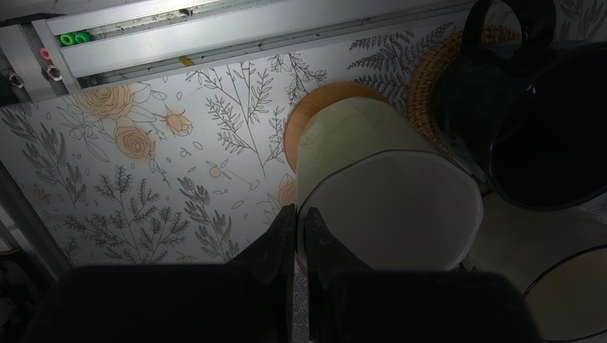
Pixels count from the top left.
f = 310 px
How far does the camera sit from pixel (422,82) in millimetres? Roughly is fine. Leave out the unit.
223

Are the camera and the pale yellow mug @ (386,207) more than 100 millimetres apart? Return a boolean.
True

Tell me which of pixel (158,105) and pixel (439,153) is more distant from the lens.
pixel (158,105)

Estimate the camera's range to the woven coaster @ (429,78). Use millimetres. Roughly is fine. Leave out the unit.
223

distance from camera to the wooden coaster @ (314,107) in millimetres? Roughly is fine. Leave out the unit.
225

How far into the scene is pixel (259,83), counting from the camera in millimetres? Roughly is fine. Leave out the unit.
223

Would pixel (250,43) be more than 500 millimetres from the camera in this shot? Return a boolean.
False

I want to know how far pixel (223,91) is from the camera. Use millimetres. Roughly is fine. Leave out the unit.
224

